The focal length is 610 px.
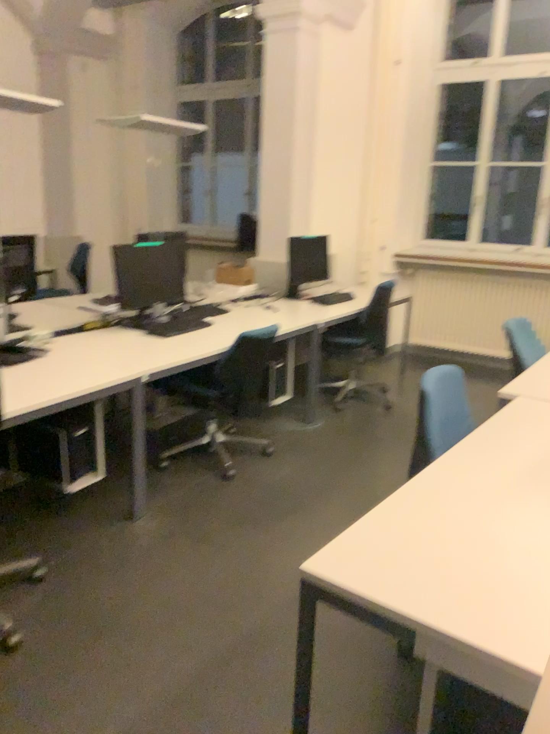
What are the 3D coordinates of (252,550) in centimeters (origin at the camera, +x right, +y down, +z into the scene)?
(-10, 84, 268)

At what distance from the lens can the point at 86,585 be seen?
2406 mm

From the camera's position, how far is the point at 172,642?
6.94 ft

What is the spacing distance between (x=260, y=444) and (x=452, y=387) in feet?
6.26

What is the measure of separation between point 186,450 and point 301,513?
89 centimetres

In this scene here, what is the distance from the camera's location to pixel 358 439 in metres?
3.98

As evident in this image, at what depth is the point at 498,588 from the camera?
126 centimetres

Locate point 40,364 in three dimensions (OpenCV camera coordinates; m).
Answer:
(-1.07, 0.02, 2.81)

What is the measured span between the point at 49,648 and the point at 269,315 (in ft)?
7.97

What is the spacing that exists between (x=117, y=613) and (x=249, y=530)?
0.77 metres

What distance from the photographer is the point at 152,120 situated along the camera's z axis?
3.67m

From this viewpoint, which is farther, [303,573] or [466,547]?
[466,547]

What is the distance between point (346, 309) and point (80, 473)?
90.3 inches

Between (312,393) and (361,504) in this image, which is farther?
(312,393)

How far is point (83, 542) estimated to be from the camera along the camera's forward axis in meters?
2.70

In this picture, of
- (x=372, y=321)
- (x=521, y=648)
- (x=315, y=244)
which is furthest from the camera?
(x=315, y=244)

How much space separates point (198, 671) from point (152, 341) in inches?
69.7

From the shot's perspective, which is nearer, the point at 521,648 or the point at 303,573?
the point at 521,648

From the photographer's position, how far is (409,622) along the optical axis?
3.86ft

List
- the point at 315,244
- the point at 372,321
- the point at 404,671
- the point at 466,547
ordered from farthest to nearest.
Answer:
the point at 315,244 → the point at 372,321 → the point at 404,671 → the point at 466,547

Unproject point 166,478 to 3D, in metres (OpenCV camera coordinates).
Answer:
(-0.58, 0.65, 3.30)

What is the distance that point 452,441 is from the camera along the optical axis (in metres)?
2.09

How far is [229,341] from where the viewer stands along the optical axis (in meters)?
3.22
